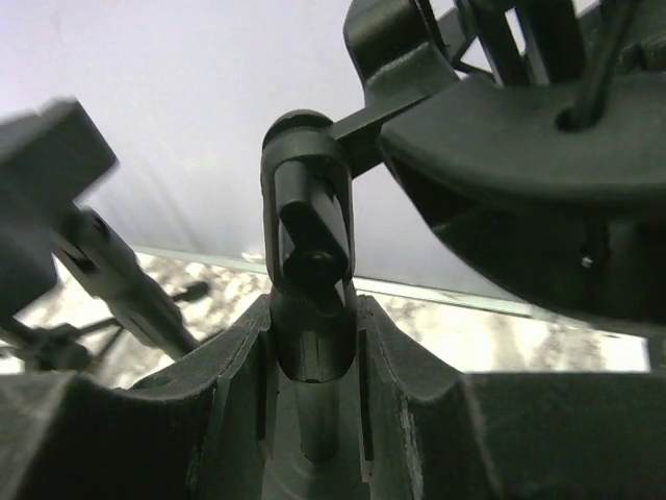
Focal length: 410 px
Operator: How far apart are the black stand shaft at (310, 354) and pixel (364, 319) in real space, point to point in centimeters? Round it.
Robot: 2 cm
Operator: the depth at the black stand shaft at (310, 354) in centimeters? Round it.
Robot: 12 cm
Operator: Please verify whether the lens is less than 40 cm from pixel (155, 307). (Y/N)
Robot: Y
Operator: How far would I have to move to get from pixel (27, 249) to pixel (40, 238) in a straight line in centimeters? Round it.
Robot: 1 cm
